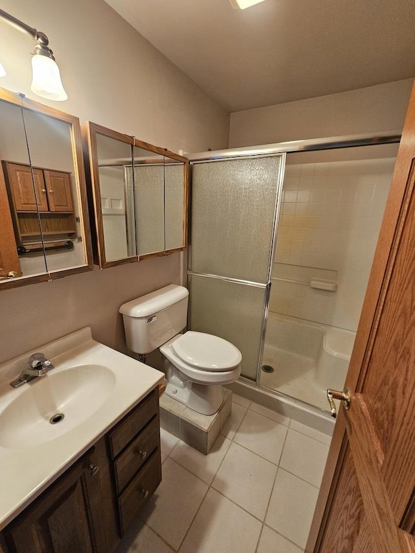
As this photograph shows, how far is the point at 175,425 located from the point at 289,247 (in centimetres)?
184

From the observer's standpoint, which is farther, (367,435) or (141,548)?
(141,548)

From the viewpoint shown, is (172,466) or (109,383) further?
(172,466)

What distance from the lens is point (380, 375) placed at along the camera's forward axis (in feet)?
1.78

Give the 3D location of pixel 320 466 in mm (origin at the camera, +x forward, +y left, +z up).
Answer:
(1385, -688, -1162)

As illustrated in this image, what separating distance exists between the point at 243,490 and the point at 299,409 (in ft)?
2.17

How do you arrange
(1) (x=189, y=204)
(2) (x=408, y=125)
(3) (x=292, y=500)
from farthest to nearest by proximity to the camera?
(1) (x=189, y=204) > (3) (x=292, y=500) > (2) (x=408, y=125)

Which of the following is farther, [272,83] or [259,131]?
[259,131]

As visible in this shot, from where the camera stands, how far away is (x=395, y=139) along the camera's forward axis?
1097mm

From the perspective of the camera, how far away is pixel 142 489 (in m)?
1.02

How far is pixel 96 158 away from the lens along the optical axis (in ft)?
3.34

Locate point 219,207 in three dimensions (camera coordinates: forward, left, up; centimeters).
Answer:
(166, -9, 51)

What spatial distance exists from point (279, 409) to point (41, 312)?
5.61 ft

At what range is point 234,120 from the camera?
2184 millimetres

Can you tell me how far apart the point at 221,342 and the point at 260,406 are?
683mm

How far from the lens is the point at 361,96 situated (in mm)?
1688

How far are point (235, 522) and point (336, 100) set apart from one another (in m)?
2.80

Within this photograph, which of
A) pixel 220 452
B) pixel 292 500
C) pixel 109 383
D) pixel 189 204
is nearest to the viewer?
pixel 109 383

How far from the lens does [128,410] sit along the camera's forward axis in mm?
829

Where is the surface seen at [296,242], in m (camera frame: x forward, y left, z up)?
(2.26, -0.89, 0.34)

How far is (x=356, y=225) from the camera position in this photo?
6.45 feet

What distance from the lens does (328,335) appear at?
210cm

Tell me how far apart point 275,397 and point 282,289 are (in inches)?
42.7
